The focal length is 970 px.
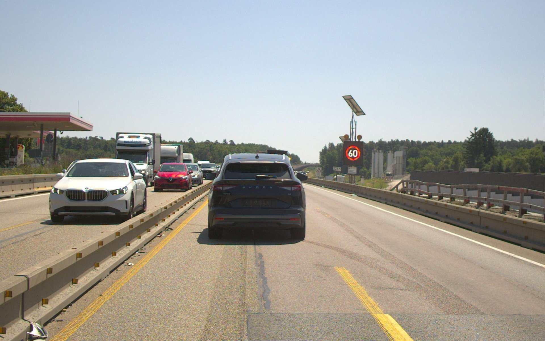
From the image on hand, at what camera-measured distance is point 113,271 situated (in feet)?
39.9

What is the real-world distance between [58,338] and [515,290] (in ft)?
19.0

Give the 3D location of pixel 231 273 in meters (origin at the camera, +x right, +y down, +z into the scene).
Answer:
(-0.52, 1.41, 12.99)

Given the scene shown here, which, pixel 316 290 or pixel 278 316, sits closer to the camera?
pixel 278 316

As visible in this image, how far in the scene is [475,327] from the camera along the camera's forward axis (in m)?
8.95

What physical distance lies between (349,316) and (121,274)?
14.0 ft

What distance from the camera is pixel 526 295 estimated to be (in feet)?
36.6

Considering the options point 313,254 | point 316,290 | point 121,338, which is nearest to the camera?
point 121,338

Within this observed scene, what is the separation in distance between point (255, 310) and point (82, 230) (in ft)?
37.1

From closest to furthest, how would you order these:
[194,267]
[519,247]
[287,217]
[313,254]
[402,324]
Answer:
[402,324], [194,267], [313,254], [287,217], [519,247]

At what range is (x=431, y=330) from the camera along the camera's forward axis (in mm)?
8781

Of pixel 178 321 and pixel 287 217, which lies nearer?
pixel 178 321

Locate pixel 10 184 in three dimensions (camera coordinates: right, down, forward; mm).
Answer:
(-9395, 630, 35109)

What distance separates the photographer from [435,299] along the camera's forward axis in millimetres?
10859

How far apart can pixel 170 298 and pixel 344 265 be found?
411 cm

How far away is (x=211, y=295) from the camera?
35.9ft

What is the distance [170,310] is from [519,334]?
3.44 meters

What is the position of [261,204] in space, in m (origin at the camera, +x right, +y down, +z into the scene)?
(-0.16, 0.64, 16.89)

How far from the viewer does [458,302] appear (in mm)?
10522

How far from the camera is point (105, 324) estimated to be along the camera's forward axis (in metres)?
8.89

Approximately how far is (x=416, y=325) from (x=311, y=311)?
117 cm

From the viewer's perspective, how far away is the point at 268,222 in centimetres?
1664
